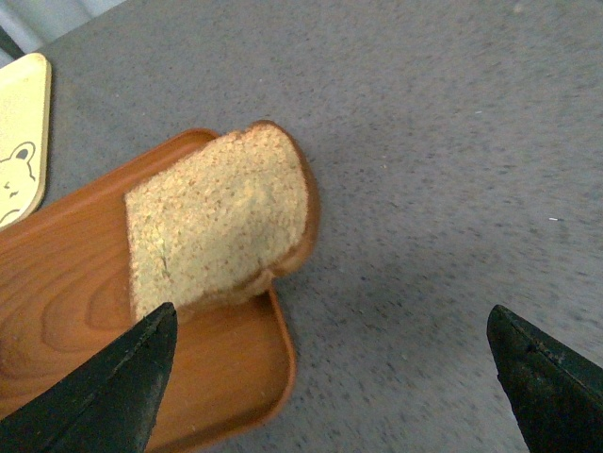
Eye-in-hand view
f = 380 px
| sideways alignment to the tray at <63, 257> | Left: 21 centimetres. |
| fingertips to the tray at <63, 257> along approach axis | 18 centimetres. |
